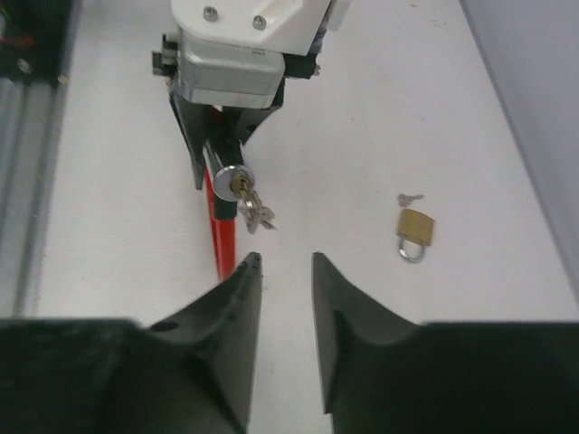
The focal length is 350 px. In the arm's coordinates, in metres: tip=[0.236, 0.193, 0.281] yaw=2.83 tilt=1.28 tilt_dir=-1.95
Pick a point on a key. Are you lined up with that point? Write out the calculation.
Key: pixel (255, 214)
Where the gripper would land if lowered vertically: (233, 324)
Error right in the image ≈ -0.010 m (measured parallel to the ground, though from here the point appears right of the landing spot)
Error up in the image ≈ 0.036 m
Image right, in the arm's axes = (cos(yaw), sin(yaw)) = (cos(2.83), sin(2.83)) = (-0.952, 0.307)
Image up, in the arm's axes = (-sin(yaw), cos(yaw)) = (-0.307, -0.952)
Move = error right × image right + error up × image up = -0.010 × (-0.952, 0.307) + 0.036 × (-0.307, -0.952) = (-0.002, -0.037) m
New position = tip + move = (0.236, 0.193) + (-0.002, -0.037) = (0.234, 0.156) m
Length of the move = √((-0.002)² + (-0.037)²) = 0.037 m
Lined up (within 0.02 m)? 0.037 ≥ 0.02, so no
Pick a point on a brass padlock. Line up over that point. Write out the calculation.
Brass padlock: pixel (415, 231)
Where the gripper would land if lowered vertically: (233, 324)
Error right in the image ≈ 0.234 m
Error up in the image ≈ 0.126 m
Image right, in the arm's axes = (cos(yaw), sin(yaw)) = (cos(2.83), sin(2.83)) = (-0.952, 0.307)
Image up, in the arm's axes = (-sin(yaw), cos(yaw)) = (-0.307, -0.952)
Move = error right × image right + error up × image up = 0.234 × (-0.952, 0.307) + 0.126 × (-0.307, -0.952) = (-0.261, -0.048) m
New position = tip + move = (0.236, 0.193) + (-0.261, -0.048) = (-0.025, 0.145) m
Length of the move = √((-0.261)² + (-0.048)²) = 0.265 m
Already lined up (within 0.02 m)? 0.265 ≥ 0.02, so no
